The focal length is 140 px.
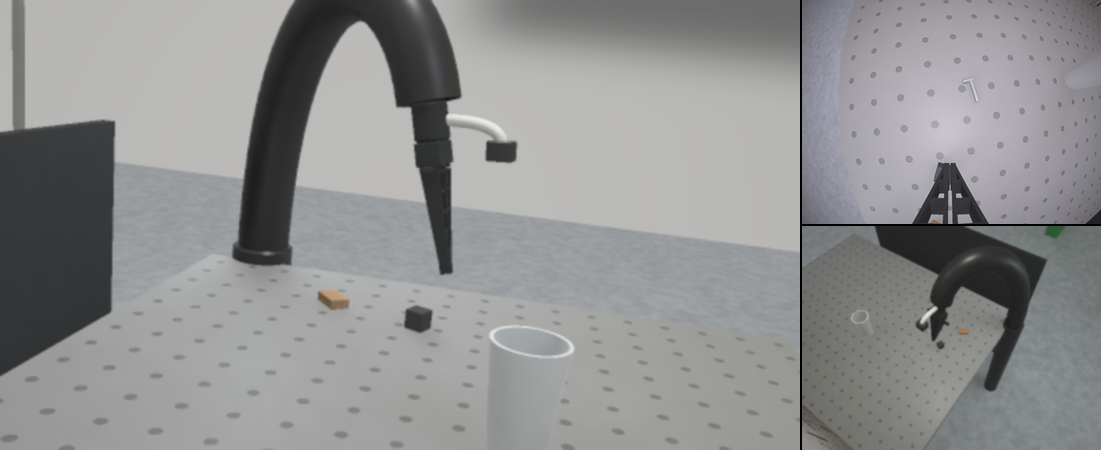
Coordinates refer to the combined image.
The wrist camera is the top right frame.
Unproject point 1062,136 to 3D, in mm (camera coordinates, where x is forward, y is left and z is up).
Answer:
(220, -223, -49)

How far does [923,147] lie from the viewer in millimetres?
207

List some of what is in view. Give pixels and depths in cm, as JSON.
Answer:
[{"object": "hex key", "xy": [972, 87], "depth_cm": 21.1}]

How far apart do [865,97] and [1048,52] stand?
1.198 feet

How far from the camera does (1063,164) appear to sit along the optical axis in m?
0.215

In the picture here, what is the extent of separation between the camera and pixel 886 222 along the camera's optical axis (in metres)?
0.192

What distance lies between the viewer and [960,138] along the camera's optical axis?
211 mm

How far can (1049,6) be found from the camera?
0.811 feet

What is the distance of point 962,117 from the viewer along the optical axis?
8.40 inches

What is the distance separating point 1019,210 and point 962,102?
0.767 feet

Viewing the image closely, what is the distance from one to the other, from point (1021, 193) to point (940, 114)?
204 mm

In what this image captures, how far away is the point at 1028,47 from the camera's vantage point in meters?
0.230

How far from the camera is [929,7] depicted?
0.227 metres

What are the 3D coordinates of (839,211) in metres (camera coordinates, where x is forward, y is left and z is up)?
(0.796, 1.062, -0.945)

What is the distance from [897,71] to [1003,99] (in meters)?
0.178
